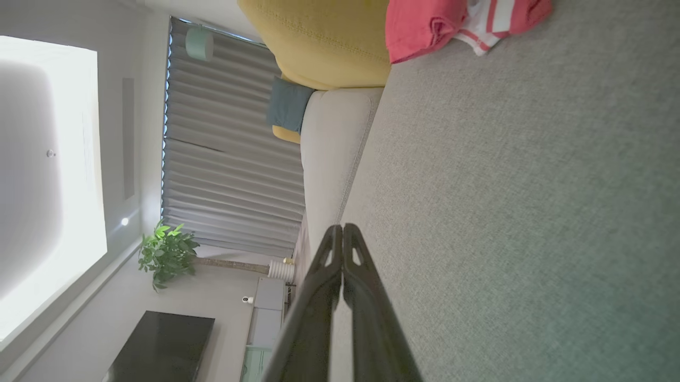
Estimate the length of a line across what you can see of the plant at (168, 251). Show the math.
Physical size ≈ 70.3 cm
Opposite edges: (140, 265), (193, 239)
Apparent size = √((193 − 140)² + (265 − 239)²) = 59 px
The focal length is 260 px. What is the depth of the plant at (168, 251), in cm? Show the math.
Distance from the camera = focal length × physical size ÷ apparent size = 260 × 70.3 ÷ 59 = 309.8 cm
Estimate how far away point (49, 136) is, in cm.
219.6
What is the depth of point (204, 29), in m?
2.678
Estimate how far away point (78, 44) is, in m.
2.108
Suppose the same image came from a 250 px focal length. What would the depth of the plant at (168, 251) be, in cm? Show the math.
Distance from the camera = focal length × physical size ÷ apparent size = 250 × 70.3 ÷ 59 = 297.9 cm
